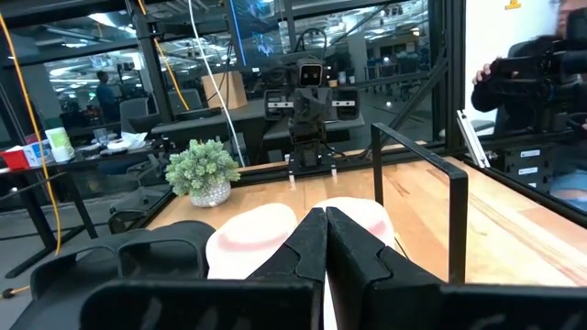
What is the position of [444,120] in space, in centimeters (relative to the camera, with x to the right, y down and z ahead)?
(37.8, -12.2, 75.4)

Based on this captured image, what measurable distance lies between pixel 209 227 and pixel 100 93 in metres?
3.882

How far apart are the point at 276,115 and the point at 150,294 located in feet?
1.850

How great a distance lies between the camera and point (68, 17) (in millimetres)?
3147

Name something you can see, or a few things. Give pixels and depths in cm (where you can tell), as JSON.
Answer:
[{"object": "person", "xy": [513, 108]}, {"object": "pink slides", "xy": [249, 235], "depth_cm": 32.8}]

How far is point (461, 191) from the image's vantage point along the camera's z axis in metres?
0.186

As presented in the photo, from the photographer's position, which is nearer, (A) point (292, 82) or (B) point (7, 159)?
(A) point (292, 82)

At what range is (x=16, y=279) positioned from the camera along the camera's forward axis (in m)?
2.212

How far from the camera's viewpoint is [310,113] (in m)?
0.562

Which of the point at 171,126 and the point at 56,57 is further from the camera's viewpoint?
the point at 56,57

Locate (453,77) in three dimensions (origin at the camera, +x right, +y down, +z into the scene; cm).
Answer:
(36.9, -21.3, 69.3)

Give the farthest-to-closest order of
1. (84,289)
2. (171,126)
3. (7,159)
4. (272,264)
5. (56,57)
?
1. (56,57)
2. (7,159)
3. (171,126)
4. (84,289)
5. (272,264)

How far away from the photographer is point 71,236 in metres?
2.699

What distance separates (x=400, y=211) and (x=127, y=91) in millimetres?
3783

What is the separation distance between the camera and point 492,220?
0.452 metres

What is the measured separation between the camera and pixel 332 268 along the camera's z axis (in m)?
0.087

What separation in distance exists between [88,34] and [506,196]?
13.695 feet

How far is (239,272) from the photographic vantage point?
1.009 feet
